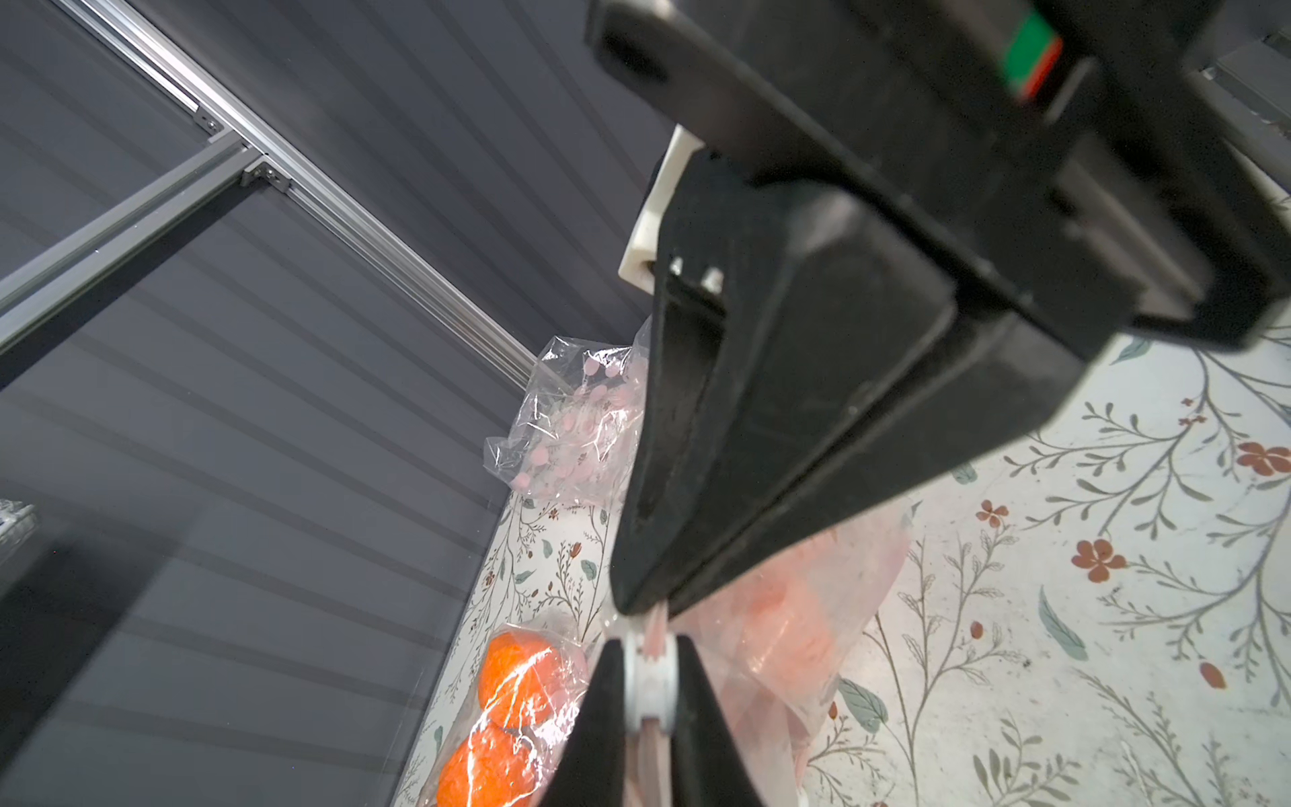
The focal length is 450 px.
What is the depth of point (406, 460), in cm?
57.0
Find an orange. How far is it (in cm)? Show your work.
Location: (491, 771)
Edges: (446, 764), (534, 764)
Size in pixels = 534 - 446 = 88 px
Real size: about 6.3 cm
Depth = focal length * real size / size in pixels = 450 * 6.3 / 88 = 32.2 cm
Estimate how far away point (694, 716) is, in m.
0.072
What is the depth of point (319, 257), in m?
0.545
